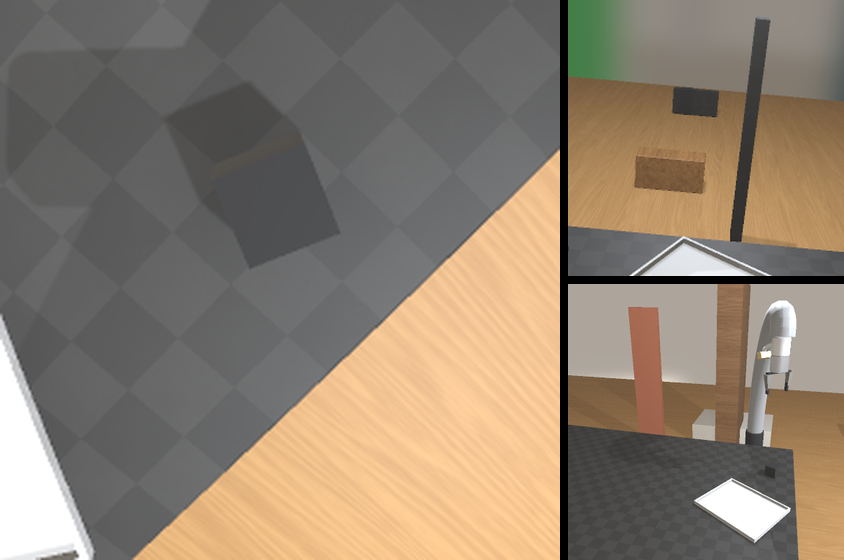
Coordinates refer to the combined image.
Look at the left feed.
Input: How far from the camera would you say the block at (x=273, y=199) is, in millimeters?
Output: 389 mm
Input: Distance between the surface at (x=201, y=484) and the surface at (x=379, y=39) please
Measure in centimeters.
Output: 23.5 cm
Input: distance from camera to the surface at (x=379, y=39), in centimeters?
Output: 41.2 cm
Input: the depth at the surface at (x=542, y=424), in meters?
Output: 1.337 m
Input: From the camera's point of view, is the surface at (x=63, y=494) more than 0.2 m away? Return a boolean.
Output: True
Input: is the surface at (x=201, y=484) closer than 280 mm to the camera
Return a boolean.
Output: False
